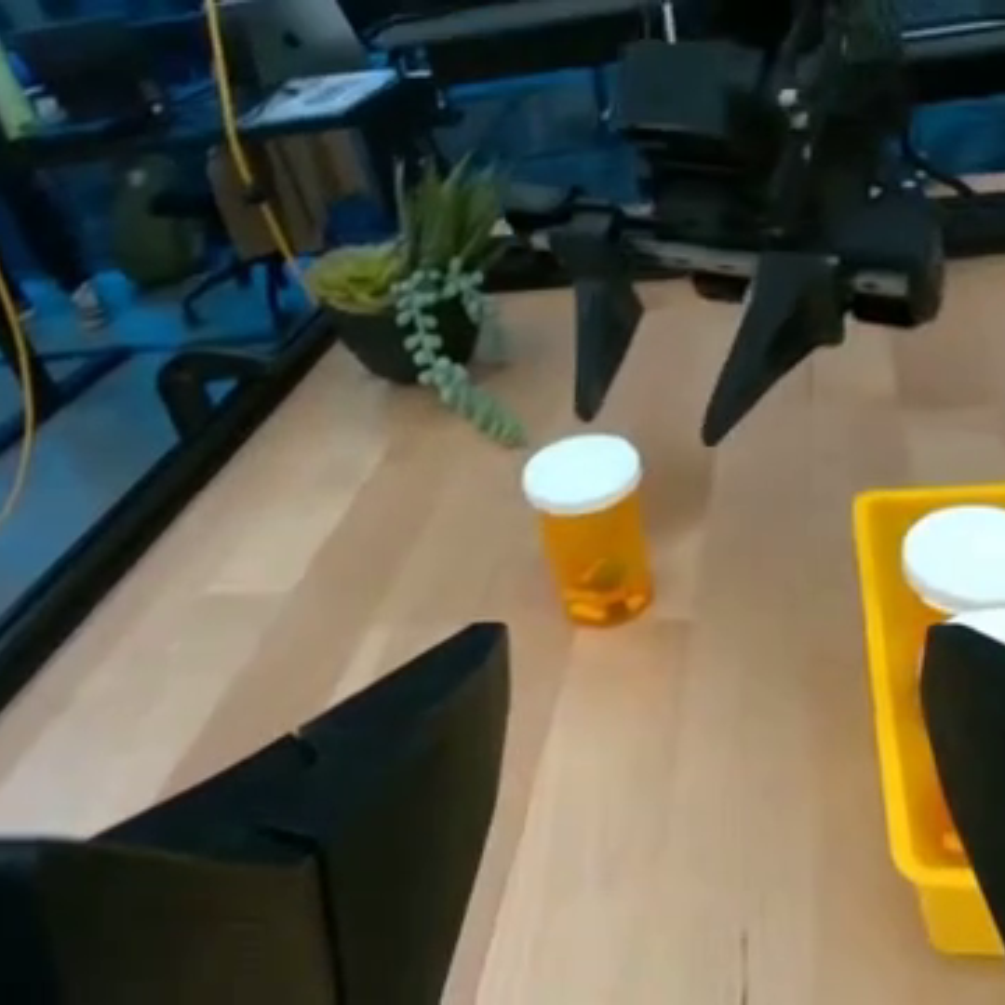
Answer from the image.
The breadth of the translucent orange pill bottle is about 40 millimeters.
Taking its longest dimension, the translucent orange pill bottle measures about 77 millimeters.
